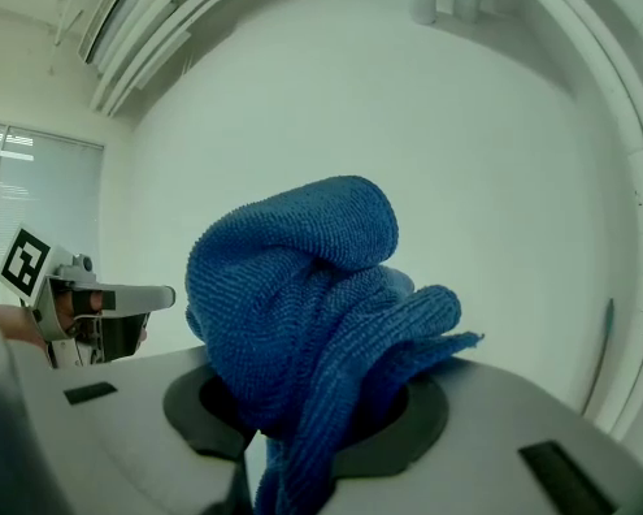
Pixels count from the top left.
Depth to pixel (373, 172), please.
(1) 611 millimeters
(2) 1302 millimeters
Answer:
(1) 611 millimeters
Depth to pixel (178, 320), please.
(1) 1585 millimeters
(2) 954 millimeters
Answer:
(2) 954 millimeters
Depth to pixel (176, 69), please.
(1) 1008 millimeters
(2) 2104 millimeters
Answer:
(1) 1008 millimeters
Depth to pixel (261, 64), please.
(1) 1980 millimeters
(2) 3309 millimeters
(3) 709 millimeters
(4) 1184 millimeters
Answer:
(3) 709 millimeters
